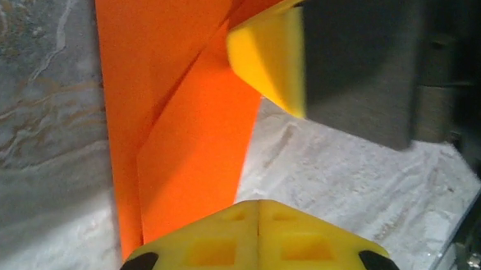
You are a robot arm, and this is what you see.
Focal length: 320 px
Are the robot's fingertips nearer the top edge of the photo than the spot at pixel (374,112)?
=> No.
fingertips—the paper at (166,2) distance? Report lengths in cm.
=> 7.5 cm.
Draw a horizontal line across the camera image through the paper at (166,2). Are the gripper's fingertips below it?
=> Yes.
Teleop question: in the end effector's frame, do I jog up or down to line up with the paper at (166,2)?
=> Up.
